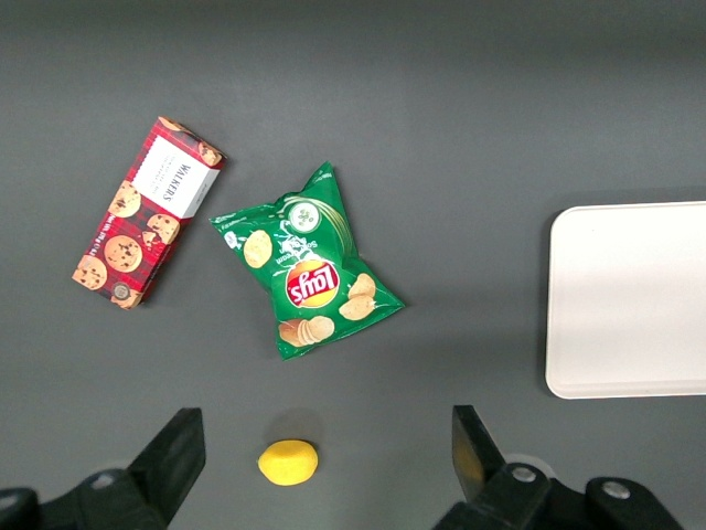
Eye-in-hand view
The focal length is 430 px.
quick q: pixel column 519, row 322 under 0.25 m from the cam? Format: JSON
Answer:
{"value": false}
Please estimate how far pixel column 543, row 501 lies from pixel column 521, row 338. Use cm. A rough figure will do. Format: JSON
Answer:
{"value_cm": 51}
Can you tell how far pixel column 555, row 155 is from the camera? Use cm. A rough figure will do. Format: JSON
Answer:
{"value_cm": 52}
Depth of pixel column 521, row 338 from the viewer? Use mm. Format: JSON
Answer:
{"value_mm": 565}
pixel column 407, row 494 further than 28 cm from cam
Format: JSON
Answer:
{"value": true}
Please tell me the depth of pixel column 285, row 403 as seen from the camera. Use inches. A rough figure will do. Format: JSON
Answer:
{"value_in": 23}
